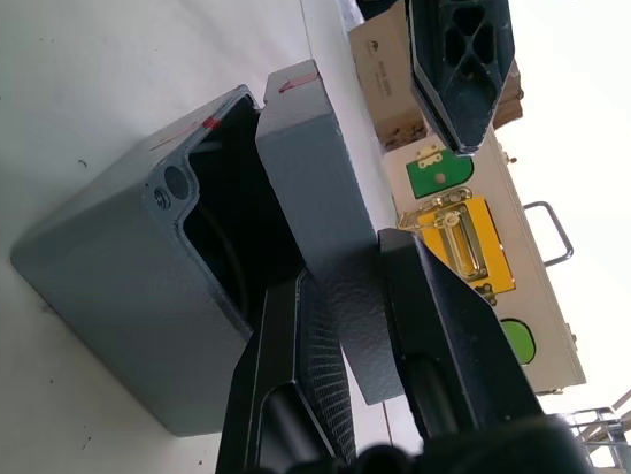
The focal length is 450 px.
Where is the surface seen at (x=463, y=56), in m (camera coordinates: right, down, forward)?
(0.044, -0.053, 0.134)

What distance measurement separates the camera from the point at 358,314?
9.9 centimetres

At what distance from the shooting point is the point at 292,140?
0.08 metres

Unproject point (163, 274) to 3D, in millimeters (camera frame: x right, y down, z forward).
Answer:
(-32, 8, 94)

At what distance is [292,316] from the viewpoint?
78mm

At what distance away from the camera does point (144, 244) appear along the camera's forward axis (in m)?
0.09

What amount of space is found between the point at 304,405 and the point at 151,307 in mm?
50

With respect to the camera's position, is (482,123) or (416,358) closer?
(416,358)

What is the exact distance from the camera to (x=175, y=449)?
126mm

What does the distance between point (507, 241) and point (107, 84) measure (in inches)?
21.90

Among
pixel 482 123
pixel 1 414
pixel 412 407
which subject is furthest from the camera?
pixel 482 123

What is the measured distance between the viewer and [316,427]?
0.07 metres

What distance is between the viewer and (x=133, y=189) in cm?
8.7

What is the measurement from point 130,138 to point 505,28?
12.0cm

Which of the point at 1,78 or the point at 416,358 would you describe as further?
the point at 1,78

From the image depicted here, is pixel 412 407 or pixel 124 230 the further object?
pixel 124 230

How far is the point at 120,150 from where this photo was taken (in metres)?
0.14

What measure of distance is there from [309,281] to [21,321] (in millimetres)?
62

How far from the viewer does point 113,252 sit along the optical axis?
91 millimetres

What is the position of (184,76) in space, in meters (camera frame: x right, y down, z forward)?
(-0.057, -0.070, 0.192)

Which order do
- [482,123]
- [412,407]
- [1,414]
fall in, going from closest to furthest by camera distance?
[412,407] → [1,414] → [482,123]

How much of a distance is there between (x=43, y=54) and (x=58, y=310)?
2.76 inches
